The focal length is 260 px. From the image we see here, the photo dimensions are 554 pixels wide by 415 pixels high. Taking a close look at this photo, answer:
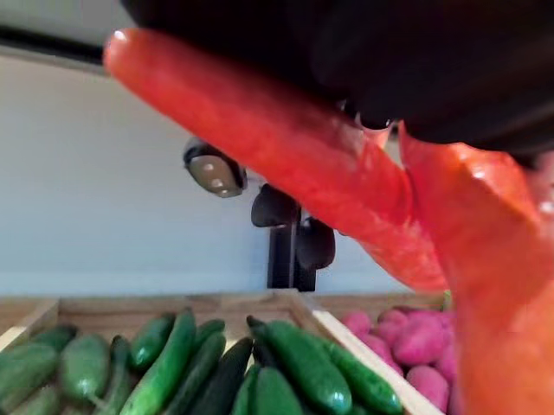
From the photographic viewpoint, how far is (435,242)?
0.095m

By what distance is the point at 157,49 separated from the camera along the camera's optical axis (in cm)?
6.1

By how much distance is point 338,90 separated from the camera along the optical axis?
0.065 metres

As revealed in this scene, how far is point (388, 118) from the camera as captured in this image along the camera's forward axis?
62 mm

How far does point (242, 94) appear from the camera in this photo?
0.066 m

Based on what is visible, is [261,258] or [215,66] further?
[261,258]

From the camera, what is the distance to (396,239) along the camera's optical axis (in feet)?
0.320

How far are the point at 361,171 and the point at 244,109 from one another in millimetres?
38

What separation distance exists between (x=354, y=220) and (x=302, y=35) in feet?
0.179

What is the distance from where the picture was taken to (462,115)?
5.4 centimetres

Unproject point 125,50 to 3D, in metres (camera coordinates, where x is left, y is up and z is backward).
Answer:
(0.037, 0.039, -0.061)

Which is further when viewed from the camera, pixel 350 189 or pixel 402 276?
pixel 402 276

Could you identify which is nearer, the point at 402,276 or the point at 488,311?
the point at 488,311

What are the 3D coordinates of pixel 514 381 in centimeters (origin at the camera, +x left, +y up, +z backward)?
(-6.5, -4.7, -7.3)

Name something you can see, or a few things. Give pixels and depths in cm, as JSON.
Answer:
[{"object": "held carrots", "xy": [286, 164], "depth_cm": 7.2}]

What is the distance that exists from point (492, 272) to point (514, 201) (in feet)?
0.073

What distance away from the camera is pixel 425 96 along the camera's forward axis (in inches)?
2.07

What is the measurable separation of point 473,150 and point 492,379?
6.9 centimetres
